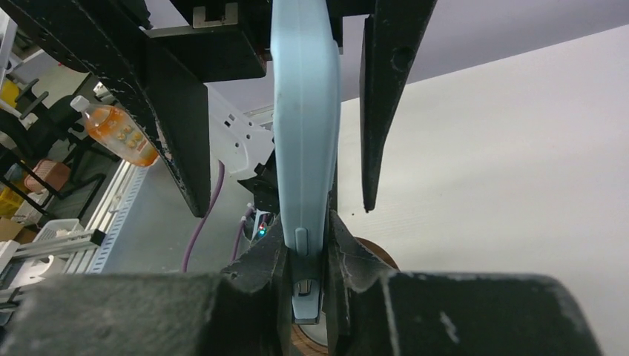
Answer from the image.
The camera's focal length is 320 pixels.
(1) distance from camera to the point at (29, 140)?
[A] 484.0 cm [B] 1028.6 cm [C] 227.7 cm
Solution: [C] 227.7 cm
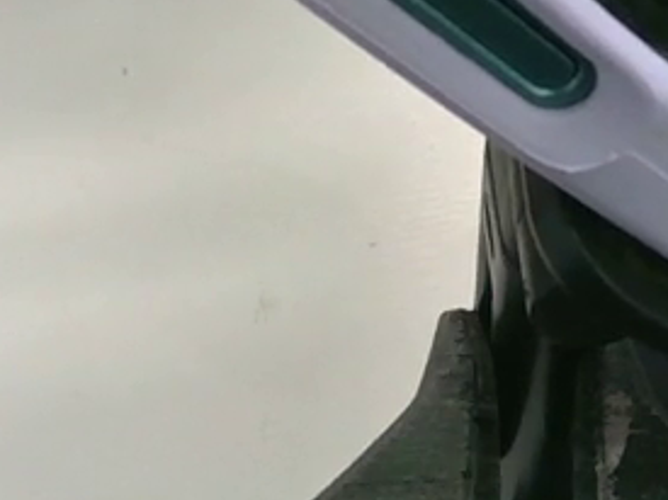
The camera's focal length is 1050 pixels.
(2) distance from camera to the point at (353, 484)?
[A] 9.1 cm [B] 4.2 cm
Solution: [A] 9.1 cm
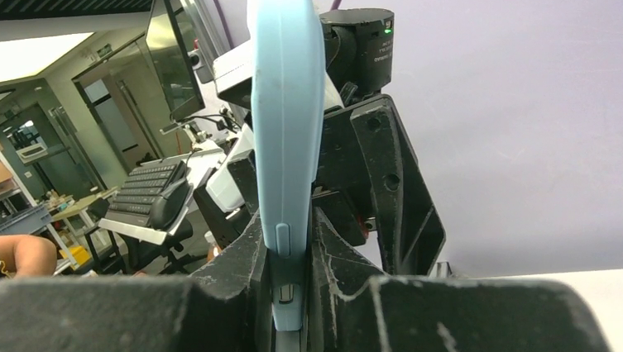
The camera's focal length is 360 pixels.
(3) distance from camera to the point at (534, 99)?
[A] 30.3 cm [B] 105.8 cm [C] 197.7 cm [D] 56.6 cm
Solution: [D] 56.6 cm
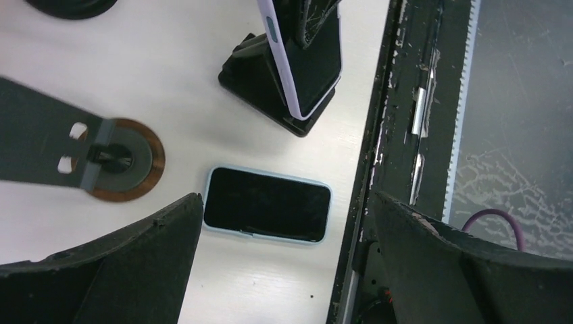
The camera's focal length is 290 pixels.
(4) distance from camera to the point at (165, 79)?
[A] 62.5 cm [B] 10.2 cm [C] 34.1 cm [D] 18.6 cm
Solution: [C] 34.1 cm
